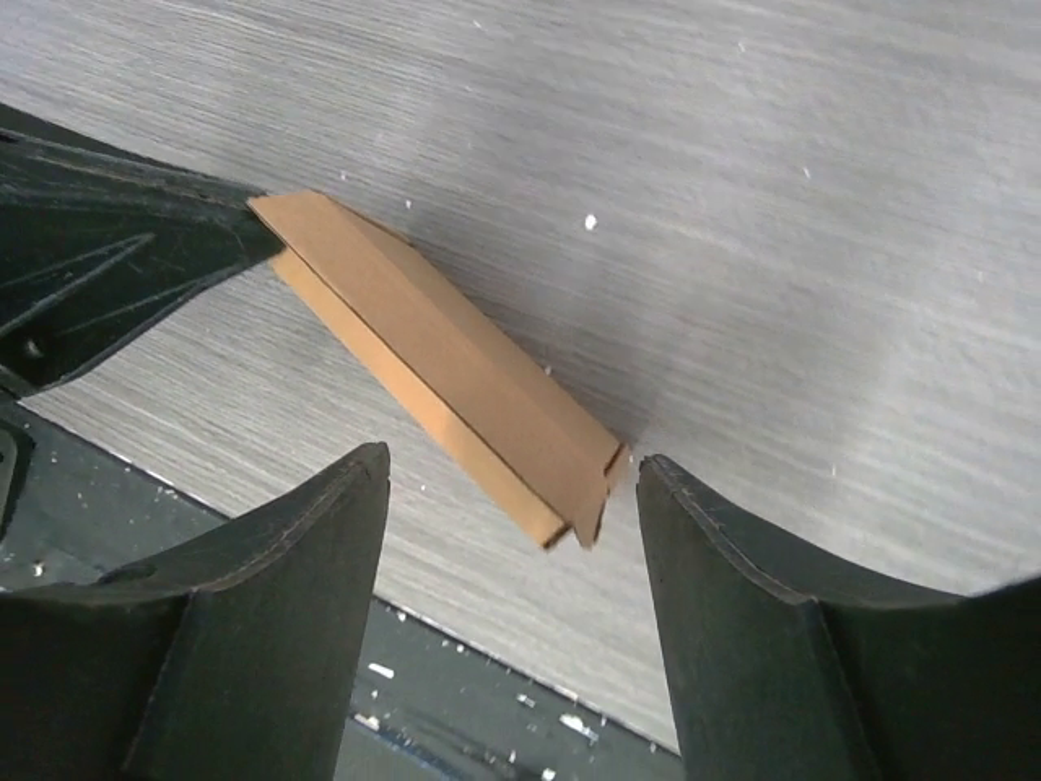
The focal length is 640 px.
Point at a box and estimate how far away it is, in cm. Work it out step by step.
Pixel: (522, 438)
Edge pixels: (263, 197), (600, 512)
Apparent size = sqrt((600 - 263)^2 + (512 - 197)^2) = 461 px
Real size ≈ 13.5 cm
Distance from the camera = focal length * real size / apparent size = 640 * 13.5 / 461 = 18.7 cm
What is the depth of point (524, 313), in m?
0.27
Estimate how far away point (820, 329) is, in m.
0.24
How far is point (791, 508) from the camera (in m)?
0.24
